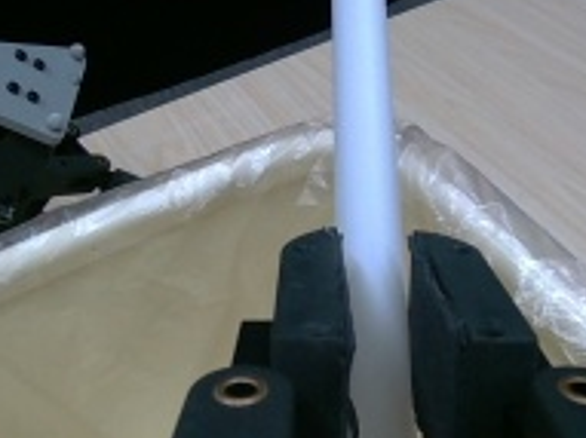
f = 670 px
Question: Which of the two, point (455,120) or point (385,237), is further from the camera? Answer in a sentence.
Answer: Of point (455,120) and point (385,237), the one sitting further away is point (455,120).

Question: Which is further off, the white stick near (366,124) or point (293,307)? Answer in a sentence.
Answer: As for the white stick near (366,124) and point (293,307), the farther away is the white stick near (366,124).

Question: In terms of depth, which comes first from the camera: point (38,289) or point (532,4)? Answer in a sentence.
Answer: In the comparison between point (38,289) and point (532,4), the closer to the camera is point (38,289).

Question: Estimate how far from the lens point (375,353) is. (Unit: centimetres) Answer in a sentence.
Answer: Seen from the camera, point (375,353) lies at a depth of 9.9 cm.

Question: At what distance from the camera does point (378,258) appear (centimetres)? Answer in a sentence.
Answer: Along the camera's viewing axis, point (378,258) is 11.1 cm out.

